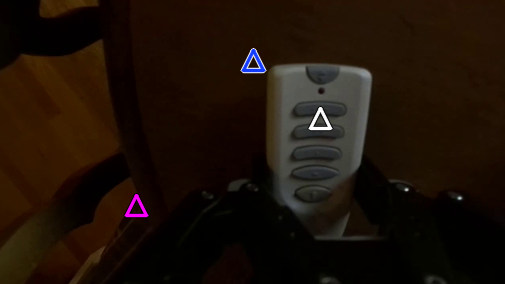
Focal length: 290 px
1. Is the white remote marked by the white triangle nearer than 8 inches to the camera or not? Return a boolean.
True
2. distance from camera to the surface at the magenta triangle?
Approx. 22.2 inches.
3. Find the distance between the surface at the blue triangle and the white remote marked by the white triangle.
Approx. 2.1 inches.
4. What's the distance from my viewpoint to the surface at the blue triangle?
Approx. 6.5 inches.
